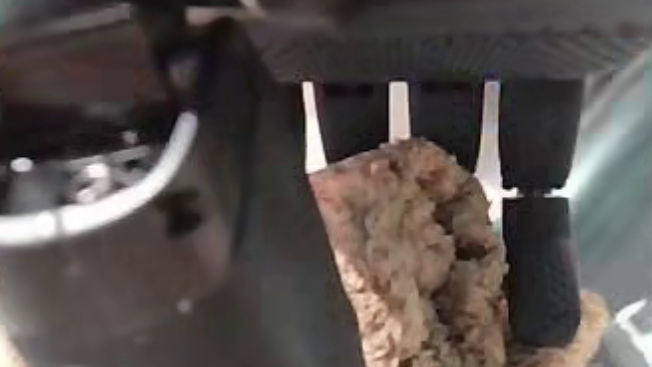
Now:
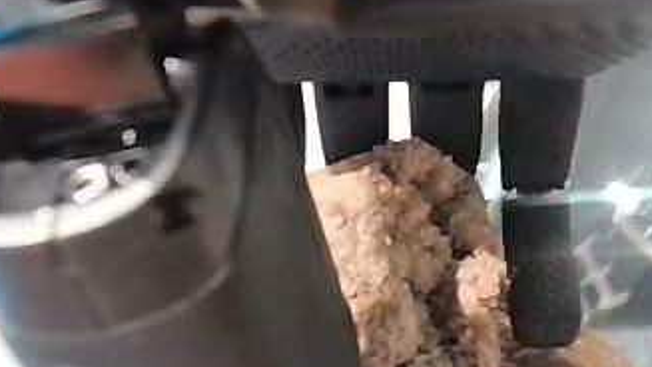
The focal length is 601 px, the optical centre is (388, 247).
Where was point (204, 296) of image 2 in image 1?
on the gripper
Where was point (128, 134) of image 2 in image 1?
on the gripper
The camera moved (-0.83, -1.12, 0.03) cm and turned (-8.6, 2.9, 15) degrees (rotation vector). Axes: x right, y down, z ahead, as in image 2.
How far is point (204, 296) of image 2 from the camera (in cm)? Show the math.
In image 1: it moves with the camera, so can't triangulate
Estimated depth: about 5.7 cm
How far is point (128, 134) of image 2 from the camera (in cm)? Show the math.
In image 1: it moves with the camera, so can't triangulate
Estimated depth: about 5.8 cm
